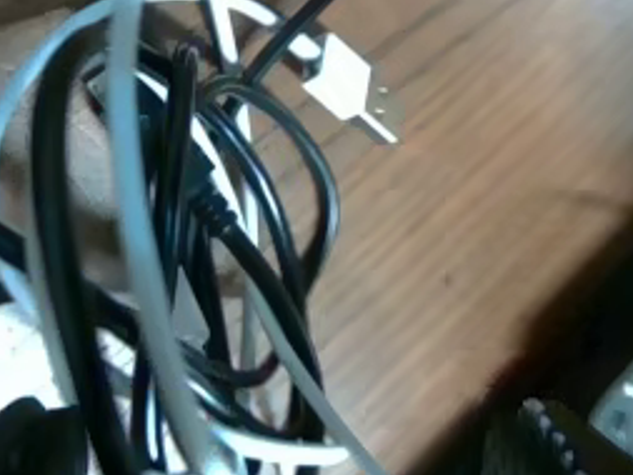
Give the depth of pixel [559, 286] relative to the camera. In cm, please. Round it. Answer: 26 centimetres
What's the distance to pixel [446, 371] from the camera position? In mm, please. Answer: 240 millimetres
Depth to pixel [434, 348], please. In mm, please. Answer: 234 millimetres
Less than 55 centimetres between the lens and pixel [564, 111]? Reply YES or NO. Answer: YES
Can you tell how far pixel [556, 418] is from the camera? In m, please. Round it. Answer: 0.09 metres
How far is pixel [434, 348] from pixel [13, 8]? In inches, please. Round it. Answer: 6 inches
